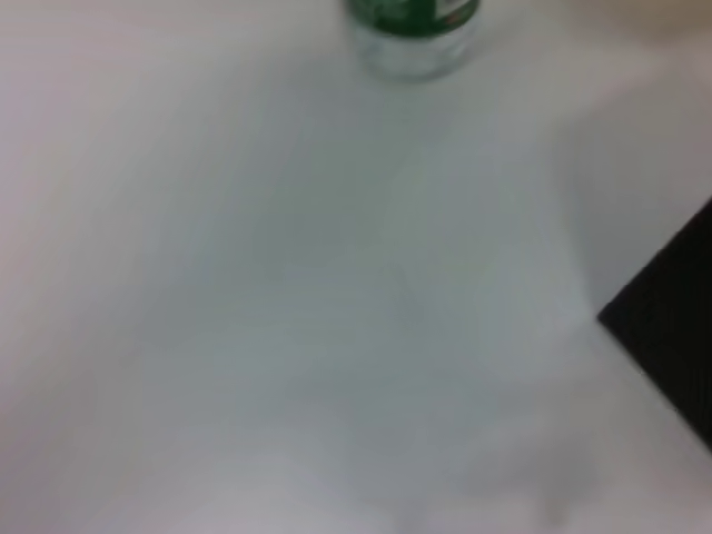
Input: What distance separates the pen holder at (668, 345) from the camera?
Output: 21.9 centimeters.
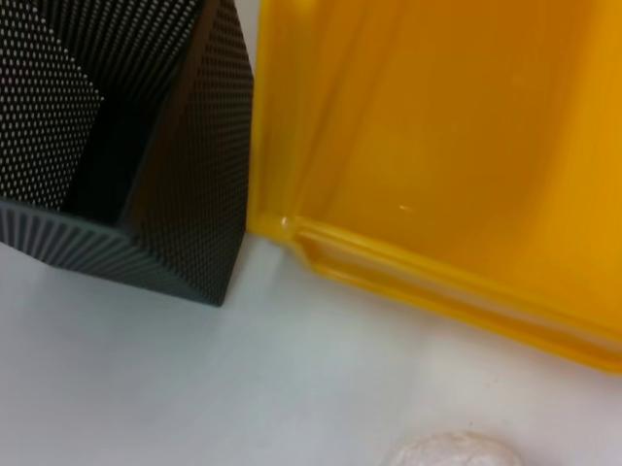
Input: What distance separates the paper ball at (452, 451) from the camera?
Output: 20.8 centimeters.
